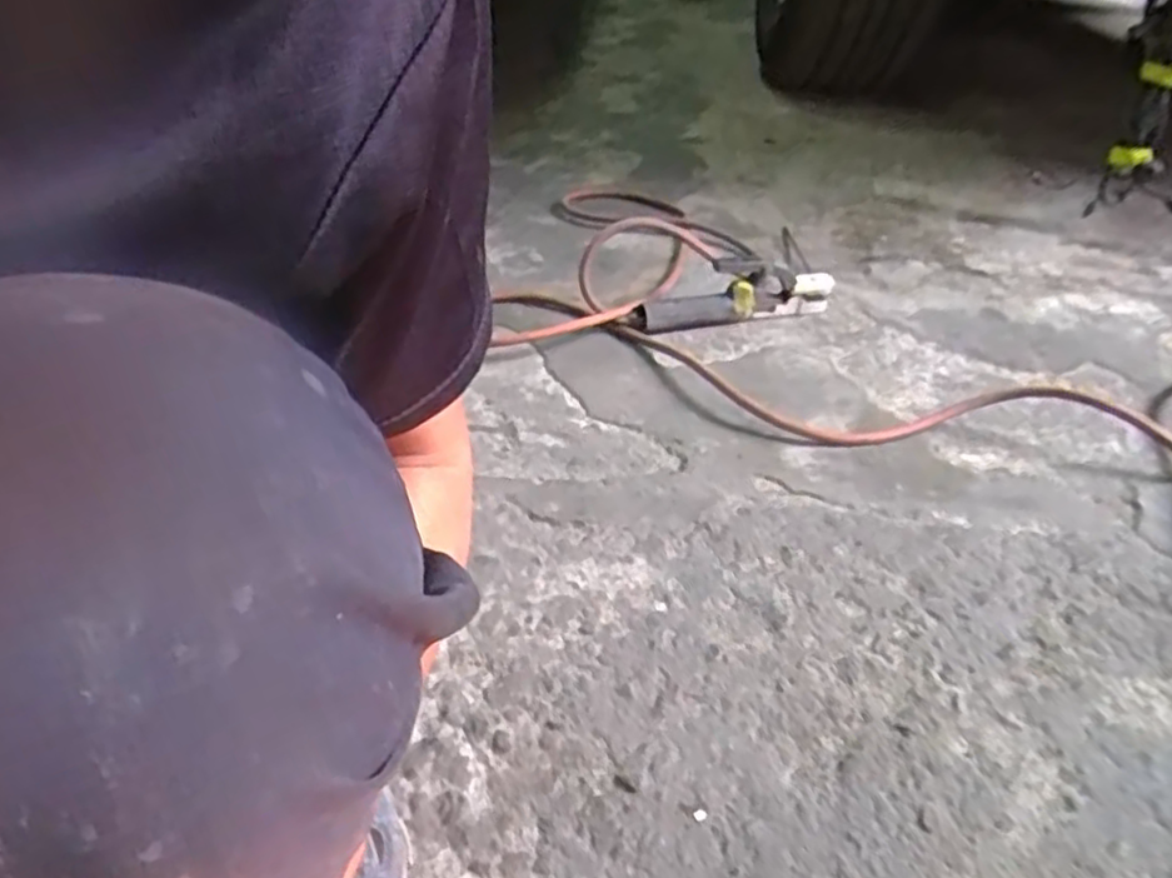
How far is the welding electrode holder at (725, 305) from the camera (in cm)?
90.6
